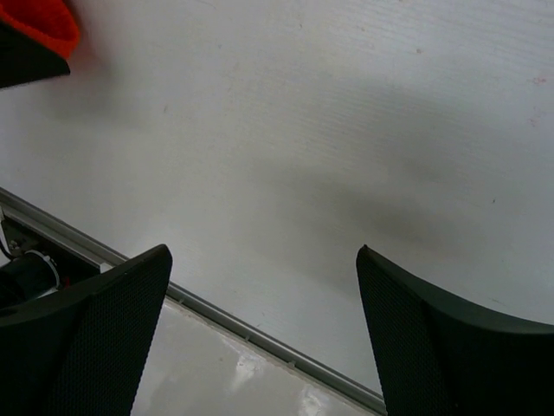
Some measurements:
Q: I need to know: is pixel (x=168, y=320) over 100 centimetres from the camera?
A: No.
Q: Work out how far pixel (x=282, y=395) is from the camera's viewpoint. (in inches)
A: About 15.7 inches.
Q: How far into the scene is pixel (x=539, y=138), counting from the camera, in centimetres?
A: 19.1 centimetres, roughly.
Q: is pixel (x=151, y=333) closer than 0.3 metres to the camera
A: Yes.
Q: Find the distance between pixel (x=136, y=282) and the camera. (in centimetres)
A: It's roughly 11.2 centimetres from the lens.
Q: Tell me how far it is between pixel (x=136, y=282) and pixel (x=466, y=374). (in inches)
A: Roughly 3.8 inches.
